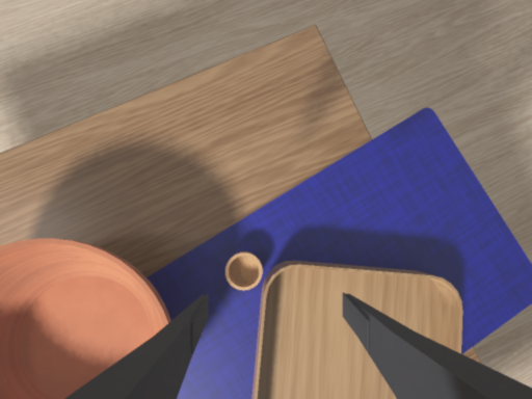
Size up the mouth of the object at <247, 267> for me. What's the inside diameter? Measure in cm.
2.5 centimetres
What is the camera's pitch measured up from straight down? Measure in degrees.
6 degrees
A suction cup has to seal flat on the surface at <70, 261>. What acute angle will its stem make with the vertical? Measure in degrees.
53 degrees
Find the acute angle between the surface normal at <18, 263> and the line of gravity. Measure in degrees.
62 degrees
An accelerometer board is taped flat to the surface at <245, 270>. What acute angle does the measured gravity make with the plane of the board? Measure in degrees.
90 degrees
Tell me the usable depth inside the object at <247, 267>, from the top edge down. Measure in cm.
1.2 centimetres
